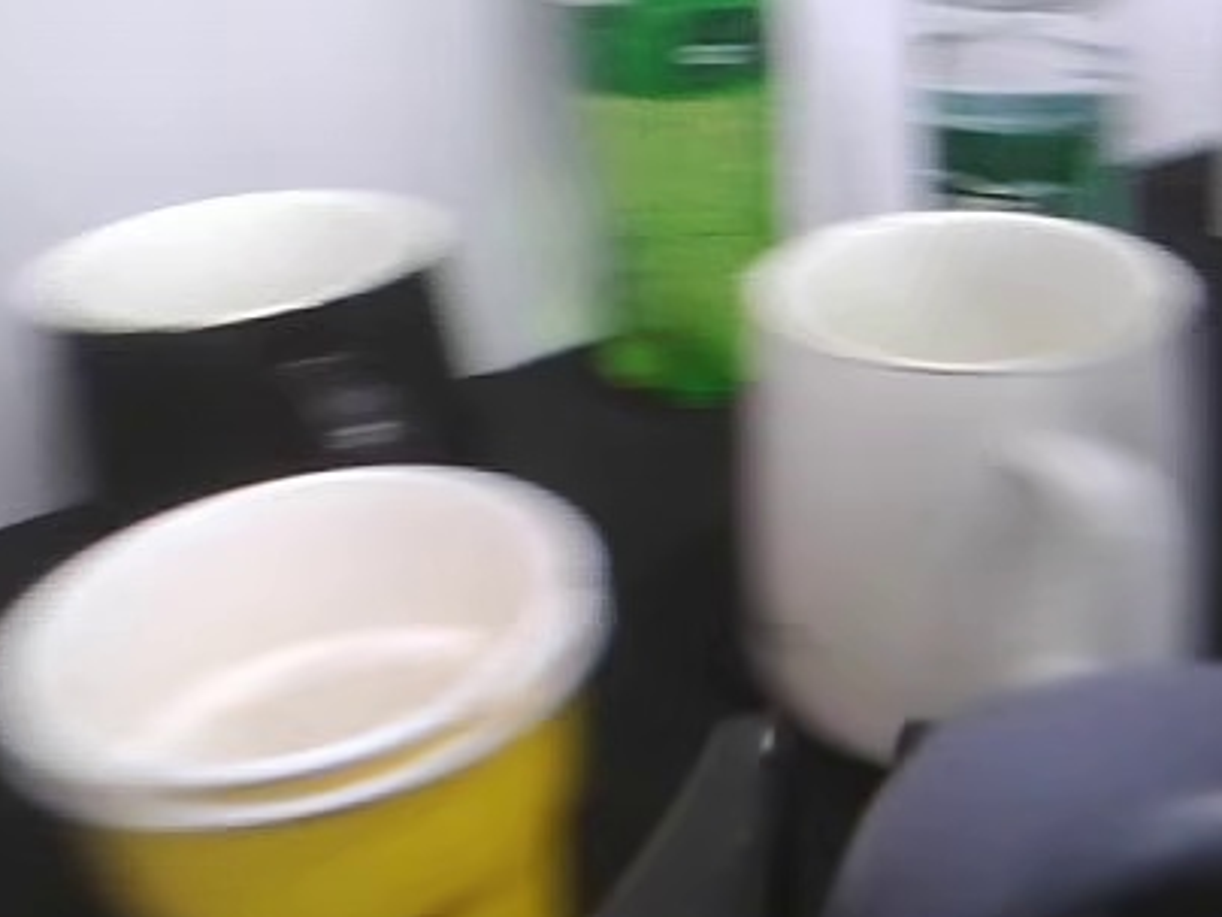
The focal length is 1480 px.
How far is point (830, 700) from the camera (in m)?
0.29
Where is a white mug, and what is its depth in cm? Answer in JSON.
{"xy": [978, 464], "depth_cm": 25.7}
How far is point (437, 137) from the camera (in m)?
0.44
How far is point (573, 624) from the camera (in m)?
0.20
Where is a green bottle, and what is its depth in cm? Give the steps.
Pixel: (660, 52)
Edges: (578, 83), (768, 74)
Span in the image = √((768 − 578)² + (83 − 74)²) = 190 px
True span ≈ 5.2 cm
Distance from the camera = focal length × true span / span in the image = 1480 × 5.2 / 190 = 40.5 cm
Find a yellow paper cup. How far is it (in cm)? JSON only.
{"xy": [325, 782], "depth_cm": 17.3}
